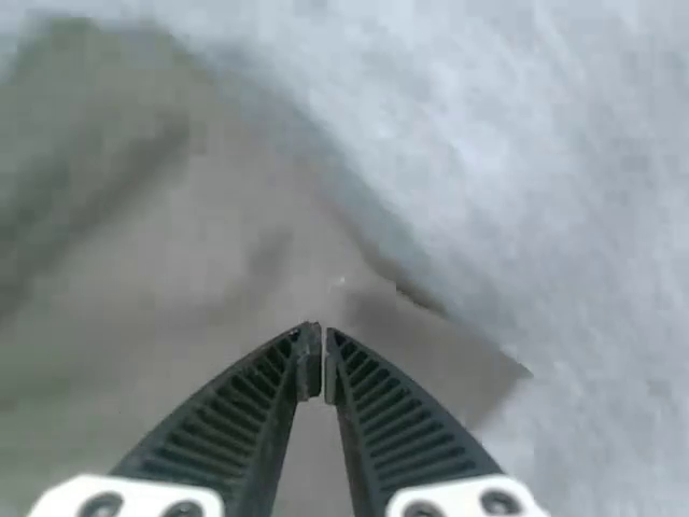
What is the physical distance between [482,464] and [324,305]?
9.8 cm

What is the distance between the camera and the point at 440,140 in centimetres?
16.2

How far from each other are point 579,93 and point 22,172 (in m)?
0.183

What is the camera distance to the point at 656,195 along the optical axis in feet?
0.565

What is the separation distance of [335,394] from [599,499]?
0.506 feet

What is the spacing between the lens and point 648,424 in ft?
0.647

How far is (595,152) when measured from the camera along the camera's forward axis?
0.547 ft

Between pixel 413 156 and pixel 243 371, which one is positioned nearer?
pixel 243 371

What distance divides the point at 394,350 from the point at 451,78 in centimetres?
9.7

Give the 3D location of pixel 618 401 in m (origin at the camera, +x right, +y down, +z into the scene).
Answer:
(0.104, 0.056, 0.193)

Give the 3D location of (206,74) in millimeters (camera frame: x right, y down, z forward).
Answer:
(-46, -57, 152)

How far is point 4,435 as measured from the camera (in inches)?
7.05

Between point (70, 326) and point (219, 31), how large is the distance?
112mm

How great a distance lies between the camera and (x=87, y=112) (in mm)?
152

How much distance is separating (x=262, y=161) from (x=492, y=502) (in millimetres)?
121

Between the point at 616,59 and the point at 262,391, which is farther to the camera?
the point at 616,59

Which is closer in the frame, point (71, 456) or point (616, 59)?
point (616, 59)

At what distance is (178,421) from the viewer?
9.1cm

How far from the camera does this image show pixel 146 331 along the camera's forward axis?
6.80 inches

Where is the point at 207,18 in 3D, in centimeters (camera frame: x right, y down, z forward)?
(-4.5, -7.3, 14.8)

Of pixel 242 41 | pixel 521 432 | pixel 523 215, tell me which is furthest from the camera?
pixel 521 432

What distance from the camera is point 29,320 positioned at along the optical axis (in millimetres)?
169

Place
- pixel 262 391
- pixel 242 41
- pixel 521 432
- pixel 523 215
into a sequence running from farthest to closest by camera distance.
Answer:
pixel 521 432 > pixel 523 215 > pixel 242 41 > pixel 262 391
